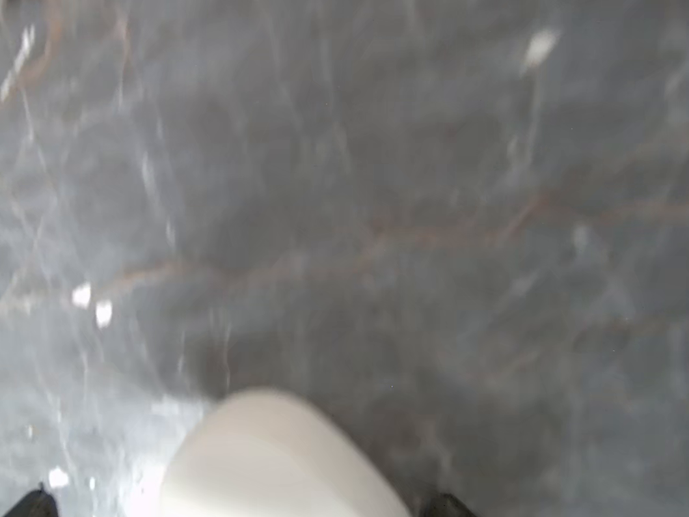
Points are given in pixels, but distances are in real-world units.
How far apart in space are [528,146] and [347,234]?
0.036 m

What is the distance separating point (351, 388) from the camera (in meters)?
0.101

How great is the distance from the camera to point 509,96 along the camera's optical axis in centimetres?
9.0

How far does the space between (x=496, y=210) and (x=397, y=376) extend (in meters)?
0.037

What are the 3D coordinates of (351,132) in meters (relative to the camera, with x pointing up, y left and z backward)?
(0.024, 0.000, -0.092)

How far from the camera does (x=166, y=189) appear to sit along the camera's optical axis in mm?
96

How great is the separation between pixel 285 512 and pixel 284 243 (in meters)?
0.050

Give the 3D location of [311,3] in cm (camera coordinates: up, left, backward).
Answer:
(4.8, 0.8, -8.9)

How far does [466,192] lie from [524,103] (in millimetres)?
17

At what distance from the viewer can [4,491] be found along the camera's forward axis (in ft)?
0.374

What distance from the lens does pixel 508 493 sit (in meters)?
0.102

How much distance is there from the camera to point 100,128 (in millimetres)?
95

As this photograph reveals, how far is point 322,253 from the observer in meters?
0.097

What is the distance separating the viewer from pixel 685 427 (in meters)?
0.097

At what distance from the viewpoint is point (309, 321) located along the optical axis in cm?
9.9

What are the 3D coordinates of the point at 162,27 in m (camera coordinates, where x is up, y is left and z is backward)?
(0.048, 0.040, -0.091)

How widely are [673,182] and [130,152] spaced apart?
10.6 centimetres

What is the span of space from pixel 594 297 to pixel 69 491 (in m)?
0.138
